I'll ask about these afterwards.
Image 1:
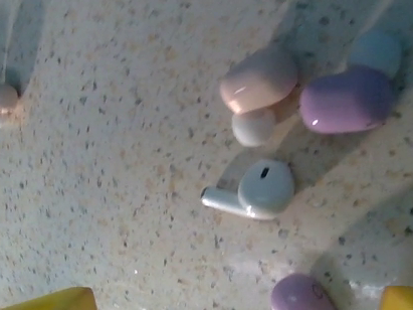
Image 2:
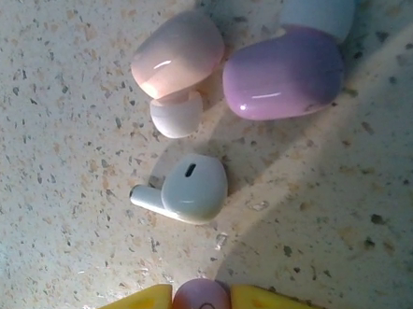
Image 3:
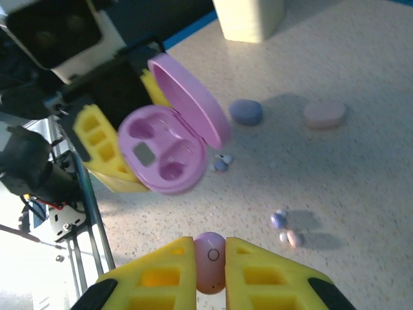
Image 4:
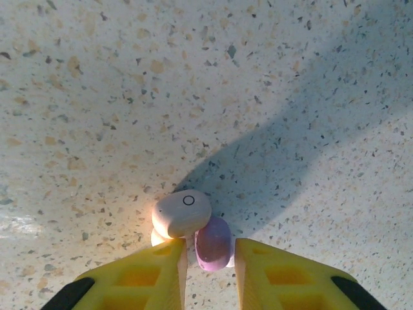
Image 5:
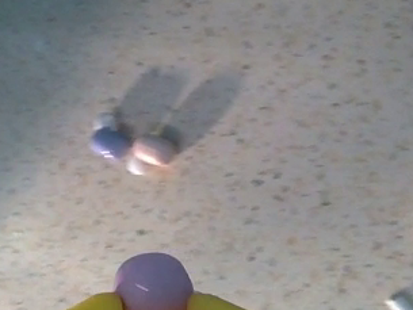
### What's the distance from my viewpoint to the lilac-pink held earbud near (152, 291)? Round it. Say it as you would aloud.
nine centimetres

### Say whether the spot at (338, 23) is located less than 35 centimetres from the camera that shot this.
yes

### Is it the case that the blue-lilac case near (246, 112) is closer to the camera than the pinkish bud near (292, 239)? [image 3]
no

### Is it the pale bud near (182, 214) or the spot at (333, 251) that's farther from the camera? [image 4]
the spot at (333, 251)

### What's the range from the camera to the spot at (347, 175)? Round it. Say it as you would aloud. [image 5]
twenty-three centimetres

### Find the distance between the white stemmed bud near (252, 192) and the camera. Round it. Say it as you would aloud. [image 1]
eleven centimetres

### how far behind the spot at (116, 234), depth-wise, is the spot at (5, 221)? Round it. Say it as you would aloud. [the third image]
ten centimetres

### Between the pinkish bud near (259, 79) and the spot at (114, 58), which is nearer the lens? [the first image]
the pinkish bud near (259, 79)

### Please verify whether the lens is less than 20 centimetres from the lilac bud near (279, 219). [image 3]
no

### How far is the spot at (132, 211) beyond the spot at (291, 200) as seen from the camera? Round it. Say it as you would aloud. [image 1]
five centimetres

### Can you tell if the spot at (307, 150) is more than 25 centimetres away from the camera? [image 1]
no

